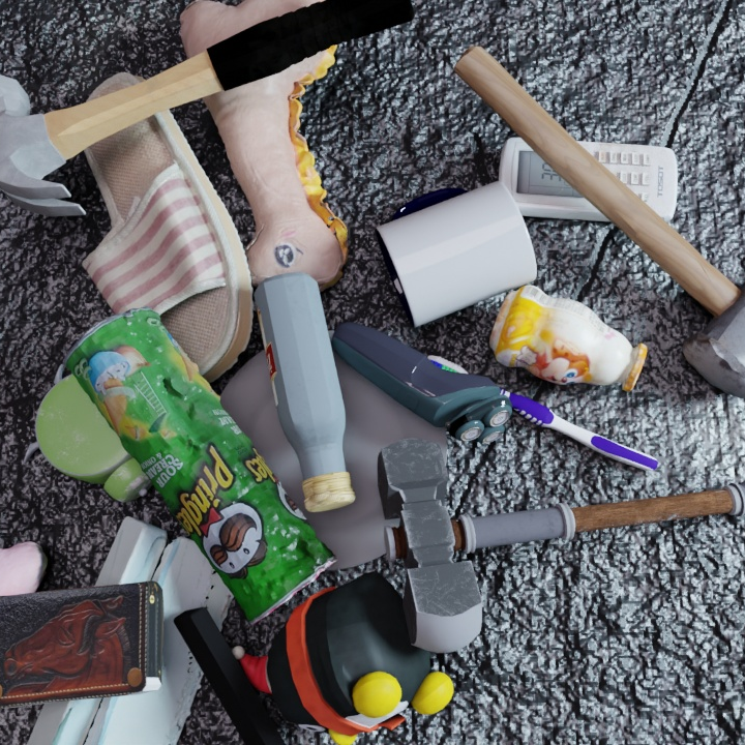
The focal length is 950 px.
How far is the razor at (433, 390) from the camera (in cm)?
68.6
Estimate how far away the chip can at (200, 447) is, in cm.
64.4
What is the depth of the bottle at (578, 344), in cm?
68.9
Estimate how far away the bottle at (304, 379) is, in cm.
66.8
